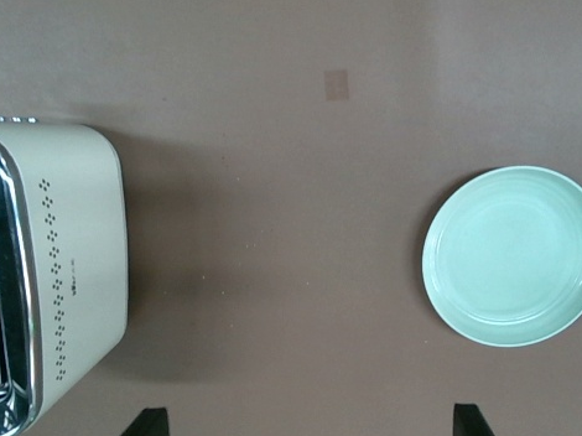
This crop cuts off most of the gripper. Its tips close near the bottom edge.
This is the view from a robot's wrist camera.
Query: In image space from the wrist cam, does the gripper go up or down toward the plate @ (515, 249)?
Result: Up
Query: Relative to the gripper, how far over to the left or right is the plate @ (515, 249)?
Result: 19.6 cm right
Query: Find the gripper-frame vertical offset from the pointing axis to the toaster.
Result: 2.7 cm up
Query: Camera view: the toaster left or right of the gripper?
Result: Left
